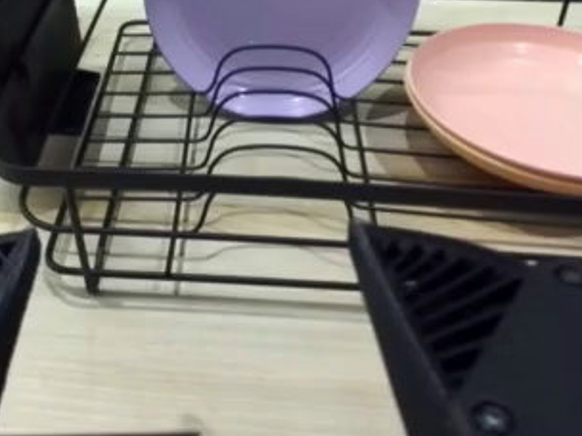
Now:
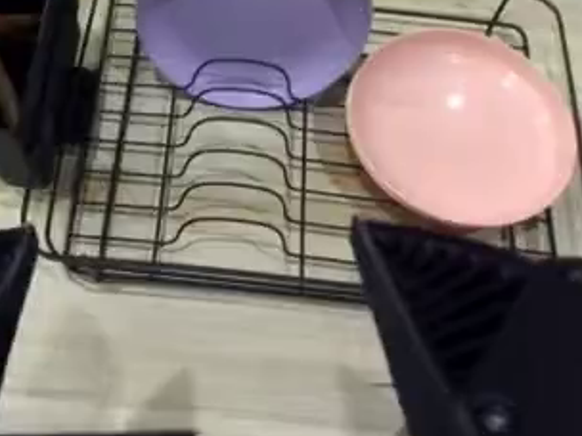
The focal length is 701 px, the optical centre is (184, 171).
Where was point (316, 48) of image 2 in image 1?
[358, 34]
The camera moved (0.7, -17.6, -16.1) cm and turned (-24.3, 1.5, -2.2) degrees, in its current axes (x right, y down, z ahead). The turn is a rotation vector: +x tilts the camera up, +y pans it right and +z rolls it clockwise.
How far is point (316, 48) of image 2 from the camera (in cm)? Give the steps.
Match in image 1: (358, 34)
Lens distortion: small
Without the rotation = (358, 34) rotated by (24.3, -1.5, 2.2) degrees = (384, -315)
Parallax in y = -315 - 48 = -363 px
Pixels from centre = -315 - 171 = -486 px
Depth = (focal length * move down - pixels from centre * move ahead) / parallax = (701 * (-17.6) - (-486) * (-16.1)) / (-363) = (-12337.6 - 7824.6) / (-363) = -20162.2 / (-363) = 55.5 cm
